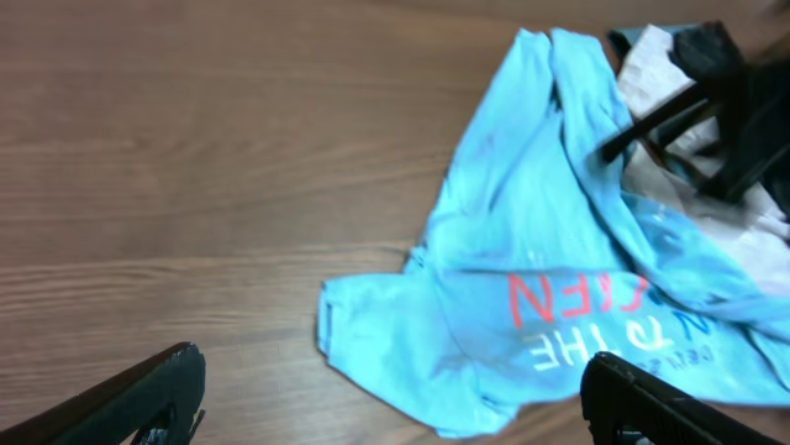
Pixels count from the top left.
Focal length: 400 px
Tell me the sideways distance I'd have to cover to line up with the blue fabric seen at (x=561, y=271). Use centimetres. -> Probably 17.8 cm right.
How far ahead of your fingertips is the blue fabric seen at (x=561, y=271), counting only the way the gripper faces in centimetres? -> 29.6 cm along the approach axis.
